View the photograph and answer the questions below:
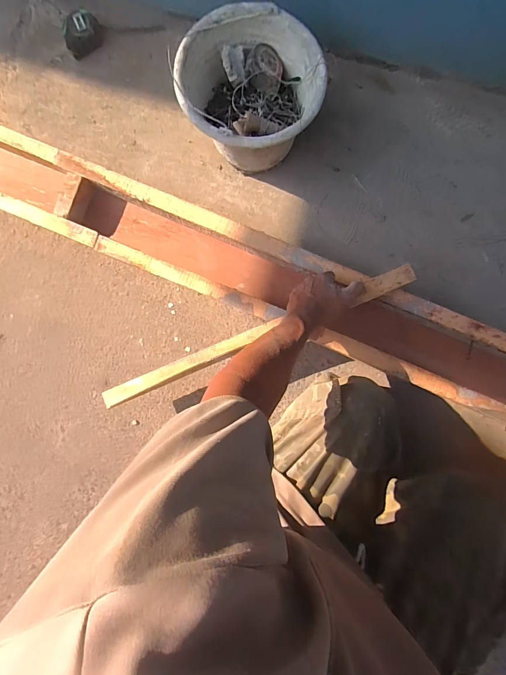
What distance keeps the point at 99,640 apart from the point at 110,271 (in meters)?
0.729

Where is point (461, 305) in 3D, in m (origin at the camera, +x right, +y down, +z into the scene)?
(0.441, -0.067, 0.704)

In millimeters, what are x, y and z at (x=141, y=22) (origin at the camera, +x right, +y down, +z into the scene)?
(-247, -695, 736)

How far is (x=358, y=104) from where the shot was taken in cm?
71.5

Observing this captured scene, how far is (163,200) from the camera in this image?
663mm

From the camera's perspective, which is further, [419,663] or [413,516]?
[413,516]

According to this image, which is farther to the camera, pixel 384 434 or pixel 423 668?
pixel 384 434

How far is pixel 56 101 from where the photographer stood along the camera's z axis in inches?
29.90

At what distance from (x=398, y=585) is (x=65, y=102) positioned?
3.622ft

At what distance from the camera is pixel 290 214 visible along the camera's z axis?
72.7cm

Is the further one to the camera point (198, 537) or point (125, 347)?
point (125, 347)

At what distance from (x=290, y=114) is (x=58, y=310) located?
62.4 centimetres

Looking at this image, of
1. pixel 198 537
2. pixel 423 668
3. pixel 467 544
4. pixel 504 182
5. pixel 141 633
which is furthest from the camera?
pixel 504 182

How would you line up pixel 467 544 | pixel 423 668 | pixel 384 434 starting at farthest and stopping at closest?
pixel 384 434 → pixel 467 544 → pixel 423 668

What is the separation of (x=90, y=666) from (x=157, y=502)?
59 mm

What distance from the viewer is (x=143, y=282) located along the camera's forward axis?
0.731m

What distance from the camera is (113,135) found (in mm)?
755

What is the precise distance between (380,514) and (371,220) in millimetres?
565

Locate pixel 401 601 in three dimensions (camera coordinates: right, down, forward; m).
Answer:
(0.188, 0.333, 0.421)

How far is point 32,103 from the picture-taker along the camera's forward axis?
0.760 meters

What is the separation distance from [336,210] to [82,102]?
2.053 feet

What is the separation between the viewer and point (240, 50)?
60.2 centimetres

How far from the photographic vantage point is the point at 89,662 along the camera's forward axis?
0.320ft
